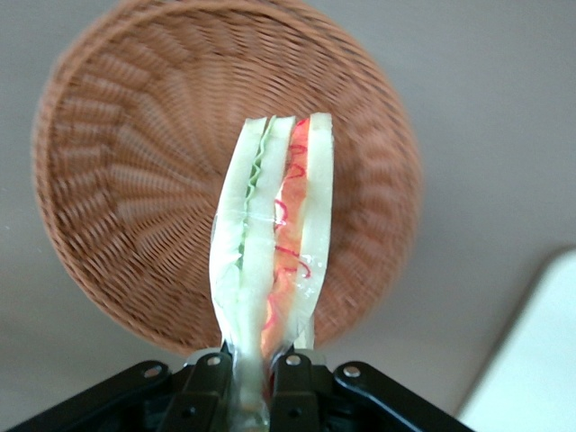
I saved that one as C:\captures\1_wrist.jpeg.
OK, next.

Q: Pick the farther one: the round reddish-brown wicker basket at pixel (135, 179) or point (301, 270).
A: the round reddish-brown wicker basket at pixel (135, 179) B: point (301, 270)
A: A: the round reddish-brown wicker basket at pixel (135, 179)
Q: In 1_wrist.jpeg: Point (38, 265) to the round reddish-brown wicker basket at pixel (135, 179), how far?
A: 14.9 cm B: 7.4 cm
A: A: 14.9 cm
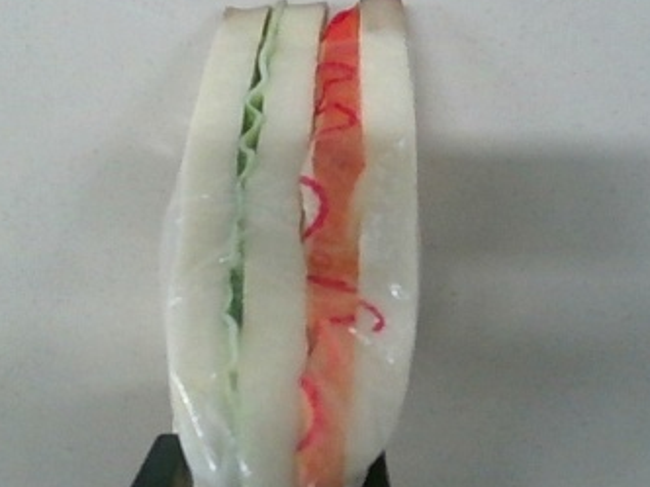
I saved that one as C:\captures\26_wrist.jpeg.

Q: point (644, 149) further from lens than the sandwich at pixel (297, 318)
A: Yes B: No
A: A: Yes
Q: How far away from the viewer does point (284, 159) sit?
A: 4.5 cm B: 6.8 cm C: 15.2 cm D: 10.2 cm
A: C: 15.2 cm
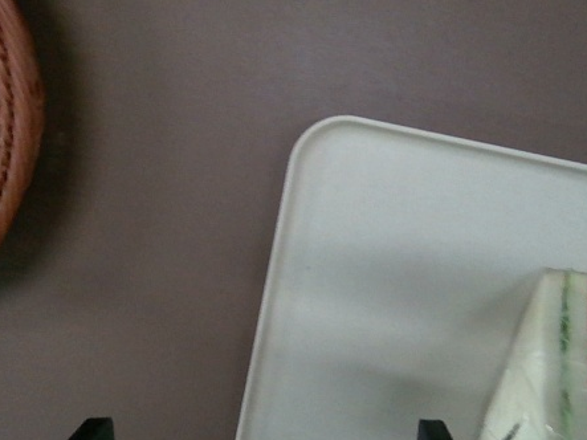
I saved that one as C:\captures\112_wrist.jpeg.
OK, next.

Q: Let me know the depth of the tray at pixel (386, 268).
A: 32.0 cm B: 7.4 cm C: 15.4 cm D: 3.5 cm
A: A: 32.0 cm
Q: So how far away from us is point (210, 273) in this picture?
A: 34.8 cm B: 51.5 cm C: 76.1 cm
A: A: 34.8 cm
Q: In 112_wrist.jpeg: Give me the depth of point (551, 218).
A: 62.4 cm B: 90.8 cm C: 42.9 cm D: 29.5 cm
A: D: 29.5 cm
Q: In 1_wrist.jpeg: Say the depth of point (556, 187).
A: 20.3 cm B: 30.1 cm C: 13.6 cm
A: B: 30.1 cm
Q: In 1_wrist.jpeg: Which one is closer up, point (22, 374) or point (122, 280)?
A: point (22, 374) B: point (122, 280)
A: B: point (122, 280)
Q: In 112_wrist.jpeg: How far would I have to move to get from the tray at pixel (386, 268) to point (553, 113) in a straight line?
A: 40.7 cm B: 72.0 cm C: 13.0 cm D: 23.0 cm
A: C: 13.0 cm
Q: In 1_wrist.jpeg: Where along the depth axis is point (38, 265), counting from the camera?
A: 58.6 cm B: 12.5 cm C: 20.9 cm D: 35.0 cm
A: D: 35.0 cm
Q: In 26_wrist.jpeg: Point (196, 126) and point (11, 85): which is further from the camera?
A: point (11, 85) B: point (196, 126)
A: A: point (11, 85)
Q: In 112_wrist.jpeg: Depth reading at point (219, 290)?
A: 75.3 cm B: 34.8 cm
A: B: 34.8 cm
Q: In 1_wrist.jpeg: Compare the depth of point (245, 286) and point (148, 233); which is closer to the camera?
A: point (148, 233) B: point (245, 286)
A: B: point (245, 286)
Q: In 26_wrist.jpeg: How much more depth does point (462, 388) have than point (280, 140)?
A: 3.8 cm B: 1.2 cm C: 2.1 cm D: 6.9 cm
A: D: 6.9 cm
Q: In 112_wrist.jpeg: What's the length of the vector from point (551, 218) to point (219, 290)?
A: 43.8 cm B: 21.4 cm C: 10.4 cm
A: B: 21.4 cm
